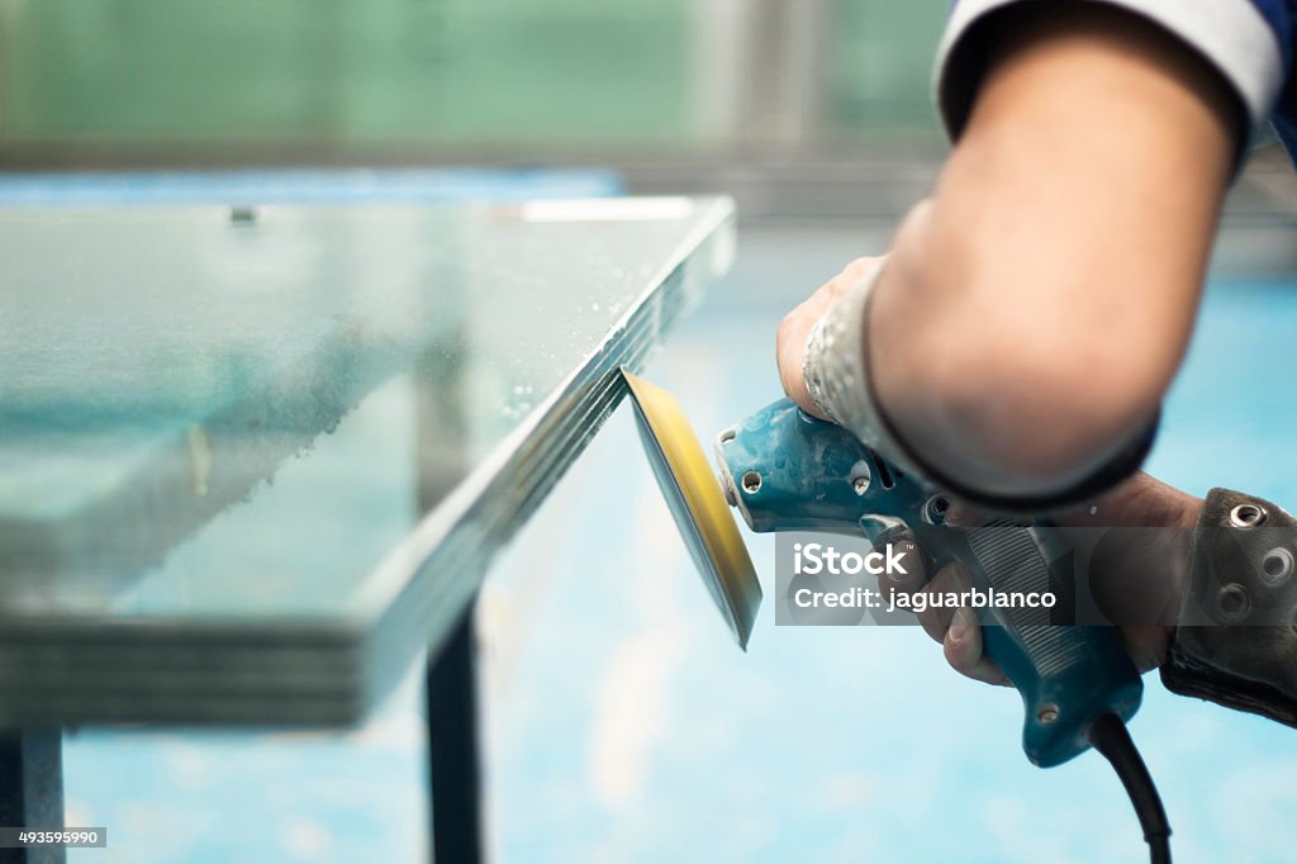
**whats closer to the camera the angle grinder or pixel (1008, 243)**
pixel (1008, 243)

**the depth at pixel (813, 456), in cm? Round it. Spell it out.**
one hundred three centimetres

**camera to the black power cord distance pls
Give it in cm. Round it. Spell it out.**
one hundred four centimetres

